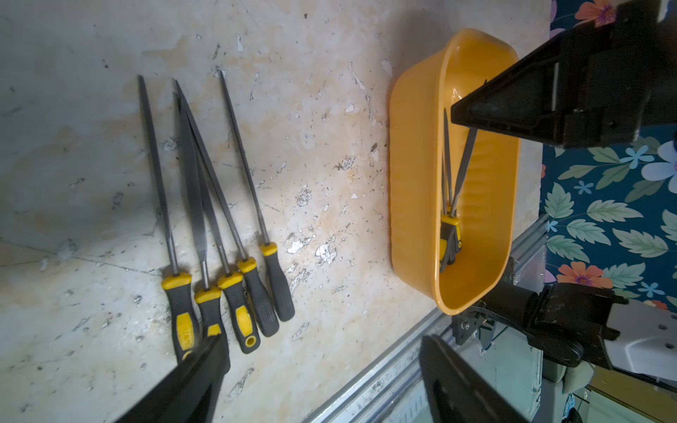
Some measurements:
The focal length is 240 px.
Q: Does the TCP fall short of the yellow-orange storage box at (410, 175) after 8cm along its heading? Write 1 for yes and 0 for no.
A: 1
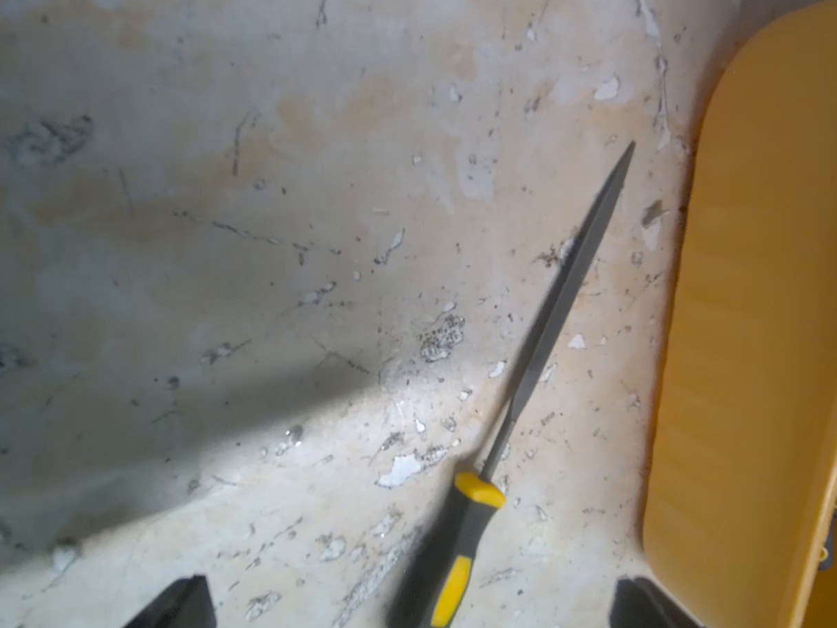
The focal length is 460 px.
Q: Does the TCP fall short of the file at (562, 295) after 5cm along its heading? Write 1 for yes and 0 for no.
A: 1
